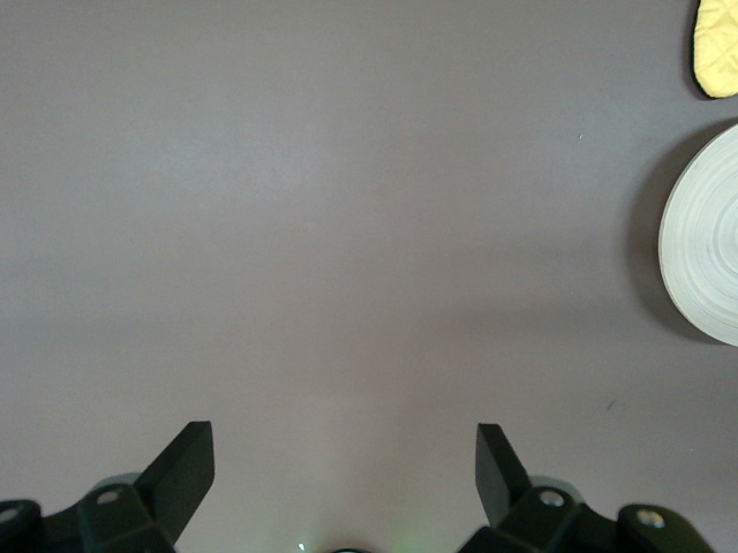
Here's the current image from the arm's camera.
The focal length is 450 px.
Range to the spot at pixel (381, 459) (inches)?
Estimated at 26.4 in.

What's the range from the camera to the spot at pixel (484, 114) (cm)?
The depth is 57.5 cm.

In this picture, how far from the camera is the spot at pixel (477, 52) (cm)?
Around 56.2 cm.

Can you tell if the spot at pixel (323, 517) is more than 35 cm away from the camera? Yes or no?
Yes

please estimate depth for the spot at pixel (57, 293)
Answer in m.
Its depth is about 0.647 m.

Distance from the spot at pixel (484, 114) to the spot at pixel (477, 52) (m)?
Around 0.077 m.

